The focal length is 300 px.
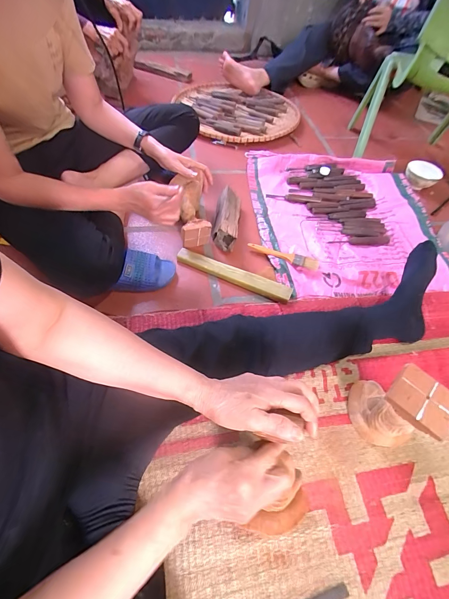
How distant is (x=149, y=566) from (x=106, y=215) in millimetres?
601

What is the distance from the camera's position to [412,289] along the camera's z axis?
60.7 cm

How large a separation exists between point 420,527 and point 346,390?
218mm

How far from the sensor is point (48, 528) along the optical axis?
321mm

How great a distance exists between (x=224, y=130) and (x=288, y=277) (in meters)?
0.671

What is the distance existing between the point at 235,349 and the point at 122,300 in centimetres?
30.8

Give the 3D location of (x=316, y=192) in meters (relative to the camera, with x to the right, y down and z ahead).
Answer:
(0.280, -0.323, 0.905)

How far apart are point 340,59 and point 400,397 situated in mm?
1431

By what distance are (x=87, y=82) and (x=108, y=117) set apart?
0.077 metres

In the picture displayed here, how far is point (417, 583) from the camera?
417mm

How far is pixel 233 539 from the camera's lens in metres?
0.431

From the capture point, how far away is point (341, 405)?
1.821 feet

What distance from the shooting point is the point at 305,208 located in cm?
87.6

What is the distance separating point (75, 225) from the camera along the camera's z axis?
0.586 meters

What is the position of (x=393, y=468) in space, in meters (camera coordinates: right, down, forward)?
(0.282, 0.282, 0.499)

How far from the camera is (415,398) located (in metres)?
0.396

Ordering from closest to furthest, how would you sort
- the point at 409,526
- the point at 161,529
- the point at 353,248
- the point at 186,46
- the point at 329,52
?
the point at 161,529 < the point at 409,526 < the point at 353,248 < the point at 329,52 < the point at 186,46

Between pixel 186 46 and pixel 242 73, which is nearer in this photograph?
pixel 242 73

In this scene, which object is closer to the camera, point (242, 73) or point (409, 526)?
point (409, 526)

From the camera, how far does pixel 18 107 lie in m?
0.562

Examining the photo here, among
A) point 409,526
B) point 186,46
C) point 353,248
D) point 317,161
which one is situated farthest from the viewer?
point 186,46

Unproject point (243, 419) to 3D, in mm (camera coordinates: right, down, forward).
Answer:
(21, 132, 326)

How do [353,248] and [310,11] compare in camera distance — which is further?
[310,11]
